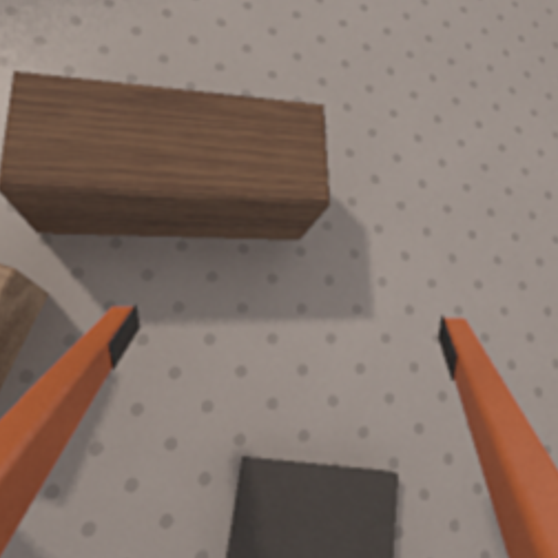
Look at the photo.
Between point 129,428 and point 178,118, the greater distance from the camera belongs to point 129,428.
Point 52,326 sits 19.1 centimetres from the camera.
distance from point 399,65 to point 156,284 is roughly 16.8 centimetres
In this photo, of point 399,65 and point 36,18, the one closer to the camera is point 36,18.
The scene depth at point 151,273 is 20.1 centimetres.
From the viewpoint of this photo, point 156,284 is 20.1 centimetres away.
From point 129,428 to point 178,118 it is 11.2 centimetres.
